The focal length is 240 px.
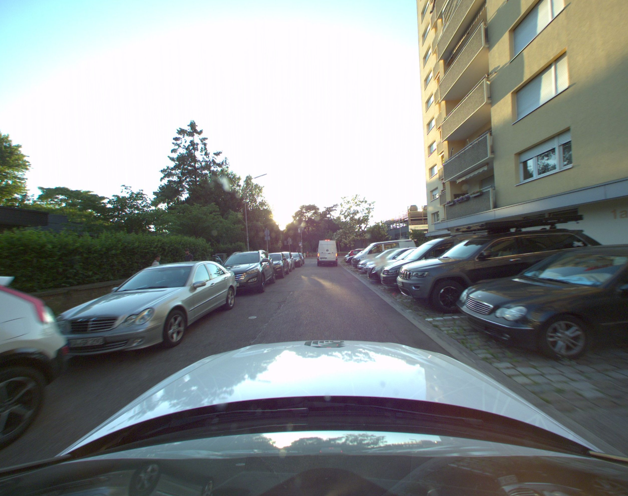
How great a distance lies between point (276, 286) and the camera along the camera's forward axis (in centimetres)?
1069

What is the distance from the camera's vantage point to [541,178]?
9.40 m

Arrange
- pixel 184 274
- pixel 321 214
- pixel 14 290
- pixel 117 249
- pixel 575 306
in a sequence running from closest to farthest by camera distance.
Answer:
pixel 14 290 < pixel 575 306 < pixel 184 274 < pixel 117 249 < pixel 321 214

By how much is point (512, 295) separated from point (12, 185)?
61.5 metres

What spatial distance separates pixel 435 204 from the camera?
2844 cm

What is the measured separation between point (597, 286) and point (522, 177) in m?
9.85

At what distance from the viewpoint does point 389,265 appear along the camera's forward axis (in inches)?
342

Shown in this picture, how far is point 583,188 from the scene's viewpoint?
7.26 meters

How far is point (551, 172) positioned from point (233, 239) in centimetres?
2765

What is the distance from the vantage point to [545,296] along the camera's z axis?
3.33 metres

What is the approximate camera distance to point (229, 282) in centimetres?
696

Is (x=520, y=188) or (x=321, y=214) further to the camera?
(x=321, y=214)

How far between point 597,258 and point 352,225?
4750 centimetres

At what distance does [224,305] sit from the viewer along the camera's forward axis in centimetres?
681

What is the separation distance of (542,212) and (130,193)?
19.9 m

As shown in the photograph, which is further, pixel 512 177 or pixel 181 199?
pixel 181 199

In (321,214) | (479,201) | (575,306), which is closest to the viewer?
(575,306)

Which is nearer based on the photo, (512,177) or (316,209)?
(512,177)

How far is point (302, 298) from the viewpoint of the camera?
773cm

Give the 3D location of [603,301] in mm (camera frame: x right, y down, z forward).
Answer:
(3882, 710, 3144)

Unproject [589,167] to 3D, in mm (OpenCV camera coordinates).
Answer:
(9024, -2594, 7693)

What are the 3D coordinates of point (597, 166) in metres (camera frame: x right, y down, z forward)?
(9.01, -2.56, 7.46)

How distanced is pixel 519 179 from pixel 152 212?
2044cm
